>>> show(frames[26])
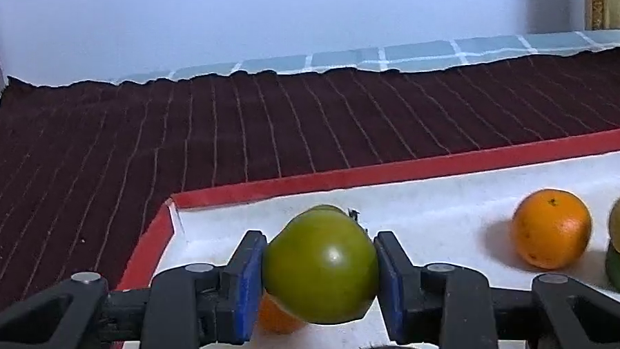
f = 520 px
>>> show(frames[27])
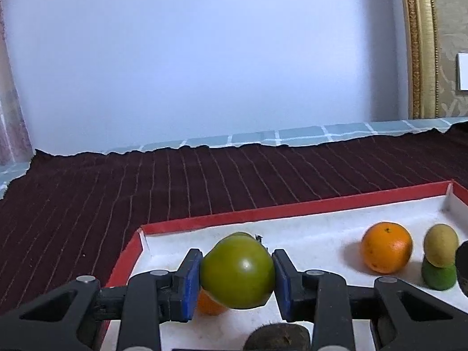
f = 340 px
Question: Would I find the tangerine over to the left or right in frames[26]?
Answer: Right

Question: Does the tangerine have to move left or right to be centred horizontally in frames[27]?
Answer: Left

